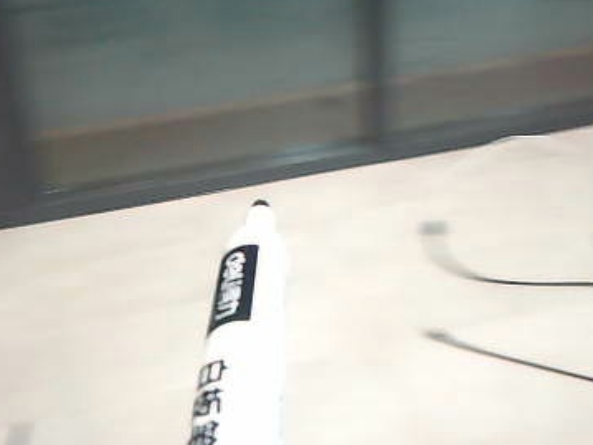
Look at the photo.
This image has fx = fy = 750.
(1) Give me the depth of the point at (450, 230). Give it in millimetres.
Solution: That's 2011mm.
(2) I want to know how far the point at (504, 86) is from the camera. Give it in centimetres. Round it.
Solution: I'd say 244cm.
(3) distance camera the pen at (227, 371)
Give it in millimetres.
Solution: It's 122mm away.
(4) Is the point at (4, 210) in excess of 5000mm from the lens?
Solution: no
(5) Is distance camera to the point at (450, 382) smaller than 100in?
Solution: yes
